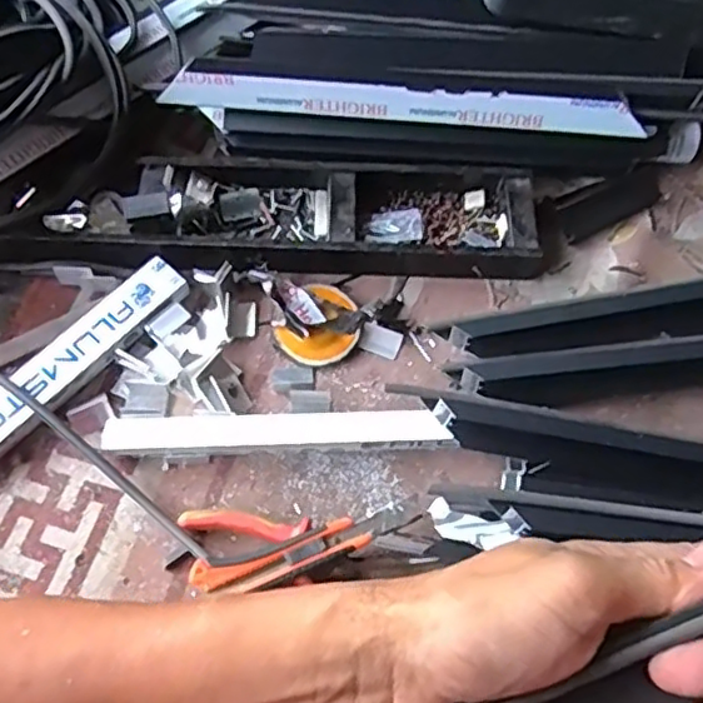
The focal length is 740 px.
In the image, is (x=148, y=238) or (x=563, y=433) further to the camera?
(x=148, y=238)

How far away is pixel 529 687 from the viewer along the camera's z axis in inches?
9.60

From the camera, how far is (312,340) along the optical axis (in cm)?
66.9

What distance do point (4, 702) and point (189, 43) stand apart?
661 millimetres

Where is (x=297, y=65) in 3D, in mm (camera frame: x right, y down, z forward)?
(-56, -296, 771)

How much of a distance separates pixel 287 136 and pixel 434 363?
0.275 m

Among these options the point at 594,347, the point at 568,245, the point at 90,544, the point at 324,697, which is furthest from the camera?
the point at 568,245

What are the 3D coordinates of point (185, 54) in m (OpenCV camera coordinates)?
(-0.169, -0.303, 0.758)

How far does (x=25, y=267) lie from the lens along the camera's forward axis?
0.690 metres

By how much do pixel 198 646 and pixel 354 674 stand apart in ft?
0.191

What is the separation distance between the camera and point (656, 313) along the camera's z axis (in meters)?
0.662

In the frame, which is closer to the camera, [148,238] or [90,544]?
[90,544]

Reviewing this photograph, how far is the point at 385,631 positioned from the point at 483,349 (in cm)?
43.0

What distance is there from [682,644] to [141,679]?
19.1 cm

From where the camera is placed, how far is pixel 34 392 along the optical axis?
0.620 meters

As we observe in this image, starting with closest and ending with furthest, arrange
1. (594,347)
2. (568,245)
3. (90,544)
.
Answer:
(90,544), (594,347), (568,245)

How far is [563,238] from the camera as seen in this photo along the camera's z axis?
73.5 cm

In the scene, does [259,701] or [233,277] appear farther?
[233,277]

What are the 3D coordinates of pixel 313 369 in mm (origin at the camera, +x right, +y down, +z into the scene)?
(-34, 16, 668)

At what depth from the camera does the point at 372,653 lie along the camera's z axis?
260 mm

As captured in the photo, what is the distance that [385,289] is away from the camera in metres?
0.709

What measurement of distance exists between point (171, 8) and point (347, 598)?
68.7 centimetres

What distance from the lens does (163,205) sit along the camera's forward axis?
675 mm
